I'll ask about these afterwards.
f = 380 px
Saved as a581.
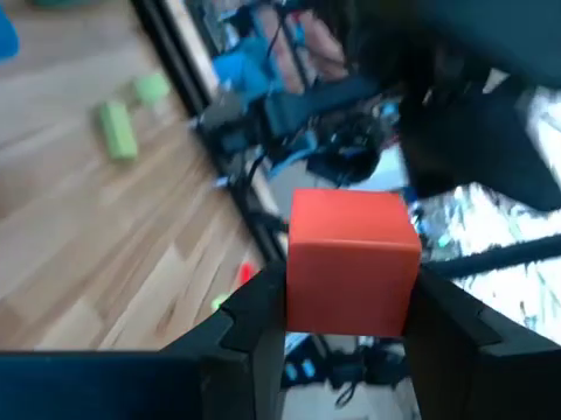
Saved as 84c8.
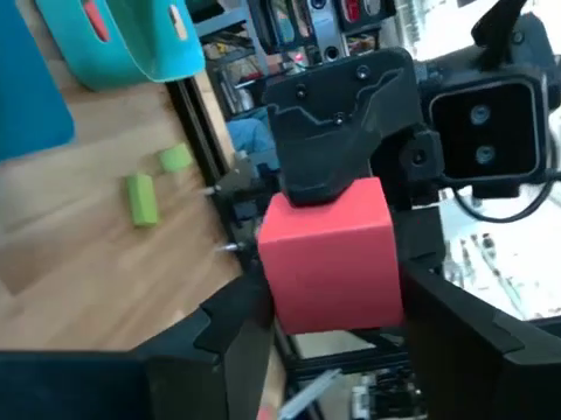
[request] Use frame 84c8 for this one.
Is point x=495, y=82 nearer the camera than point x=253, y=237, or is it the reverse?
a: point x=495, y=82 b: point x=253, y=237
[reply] a
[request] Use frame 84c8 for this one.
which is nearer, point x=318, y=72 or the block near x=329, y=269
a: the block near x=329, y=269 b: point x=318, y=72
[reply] a
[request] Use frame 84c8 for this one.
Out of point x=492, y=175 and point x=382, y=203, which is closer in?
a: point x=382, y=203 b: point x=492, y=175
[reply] a
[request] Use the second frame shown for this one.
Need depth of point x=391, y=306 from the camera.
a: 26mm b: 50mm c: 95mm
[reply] c
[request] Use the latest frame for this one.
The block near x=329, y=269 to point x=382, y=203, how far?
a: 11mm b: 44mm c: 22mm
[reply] c
